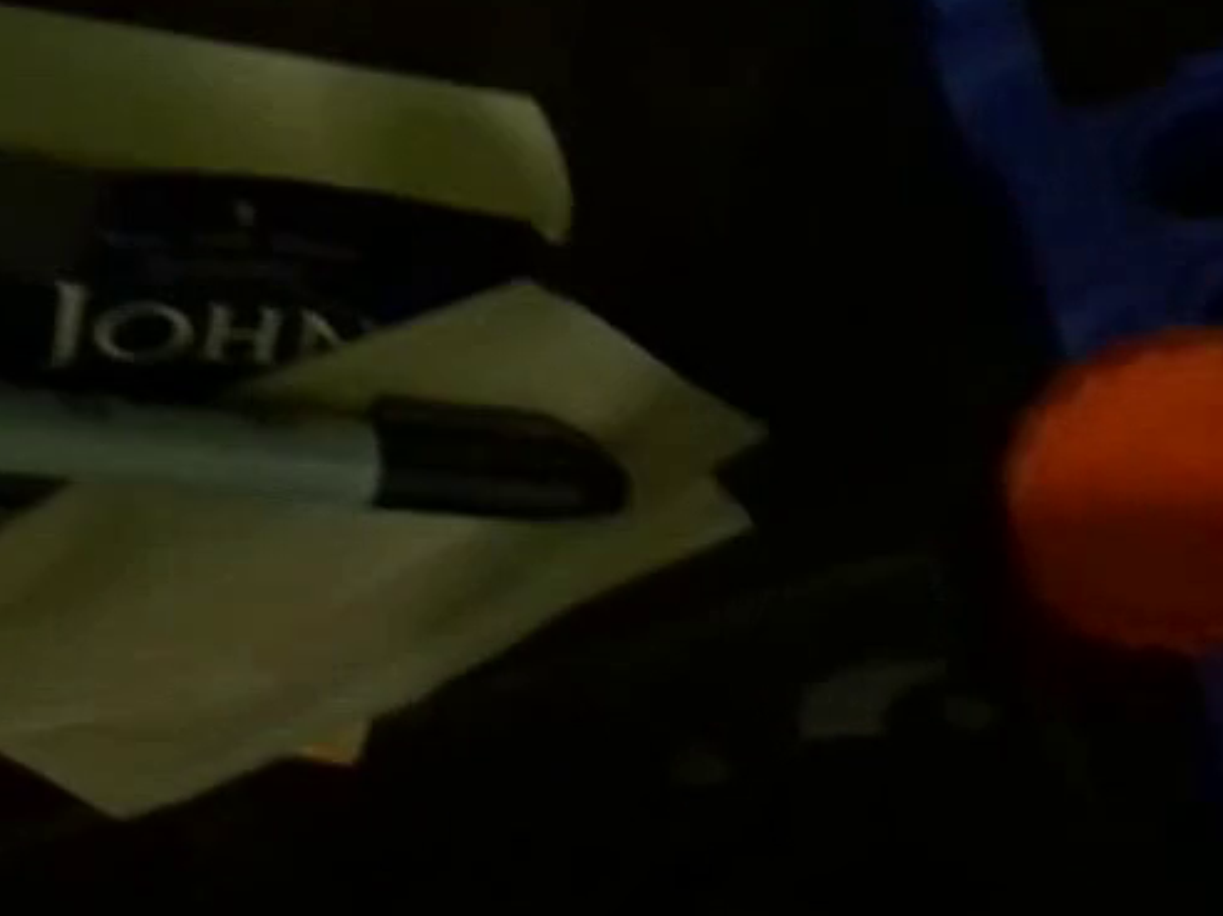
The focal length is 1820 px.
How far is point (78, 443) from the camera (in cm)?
30.2
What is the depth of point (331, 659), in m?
0.396
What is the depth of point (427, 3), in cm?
30.1
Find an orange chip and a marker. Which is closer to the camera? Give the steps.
Orange chip: at (1184, 490), depth: about 15.5 cm
Marker: at (105, 443), depth: about 30.3 cm
Comparison: 15.5 < 30.3
Closer to the camera: orange chip
